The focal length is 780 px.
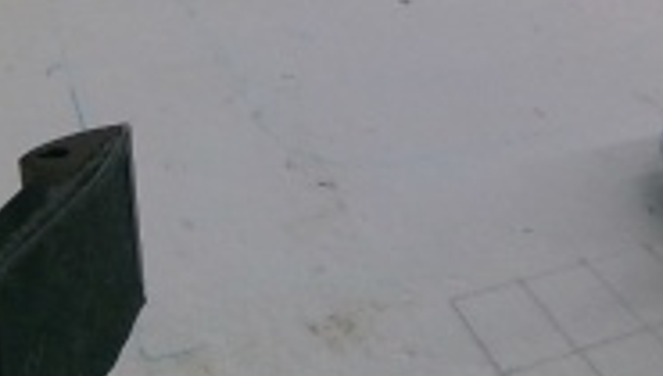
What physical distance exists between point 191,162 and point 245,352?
0.245 ft

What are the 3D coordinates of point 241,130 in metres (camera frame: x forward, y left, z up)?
(0.239, 0.027, 0.018)

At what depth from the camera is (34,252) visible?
72mm

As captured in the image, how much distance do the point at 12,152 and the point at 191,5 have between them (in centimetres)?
11.9

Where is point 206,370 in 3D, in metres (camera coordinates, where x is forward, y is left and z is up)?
(0.161, 0.025, -0.037)

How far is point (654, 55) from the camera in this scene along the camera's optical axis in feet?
0.97

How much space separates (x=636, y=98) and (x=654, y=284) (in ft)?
0.32

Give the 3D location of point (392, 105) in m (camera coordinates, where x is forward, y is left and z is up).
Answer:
(0.256, -0.020, 0.028)

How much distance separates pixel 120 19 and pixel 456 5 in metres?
0.14

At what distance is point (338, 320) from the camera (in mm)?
174

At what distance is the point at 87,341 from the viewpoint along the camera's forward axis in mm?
85

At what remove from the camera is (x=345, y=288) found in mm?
183

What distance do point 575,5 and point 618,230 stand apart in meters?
0.16

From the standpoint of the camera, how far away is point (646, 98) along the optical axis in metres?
0.27

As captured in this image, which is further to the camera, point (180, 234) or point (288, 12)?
point (288, 12)

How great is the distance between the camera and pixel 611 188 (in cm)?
22.2

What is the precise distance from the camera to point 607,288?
0.19 metres

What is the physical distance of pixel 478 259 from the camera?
19.4 cm

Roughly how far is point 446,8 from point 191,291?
0.20 metres
